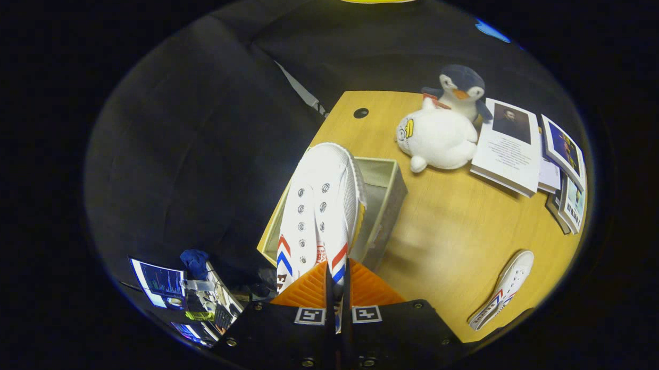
the white canvas shoe at (317, 207) distance from viewpoint: 14.6 centimeters
camera range to the wooden table at (450, 228): 30.1 centimeters
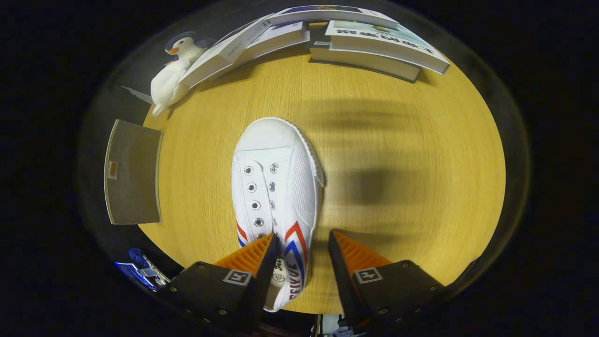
the round wooden table at (421, 141) distance from viewpoint: 14.6 centimeters
camera range to the white canvas shoe at (276, 178): 13.6 centimeters
